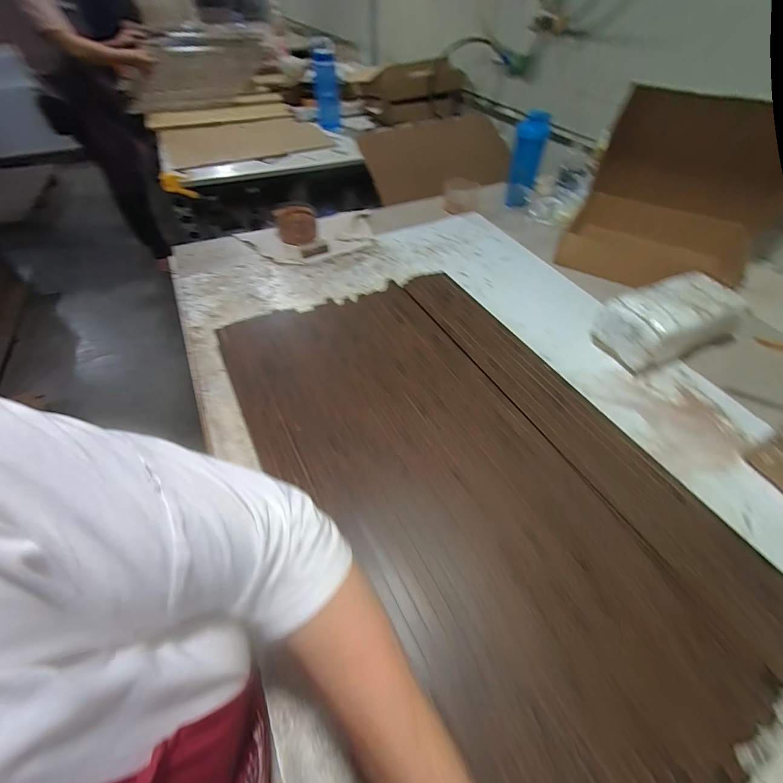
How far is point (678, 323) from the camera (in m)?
0.61
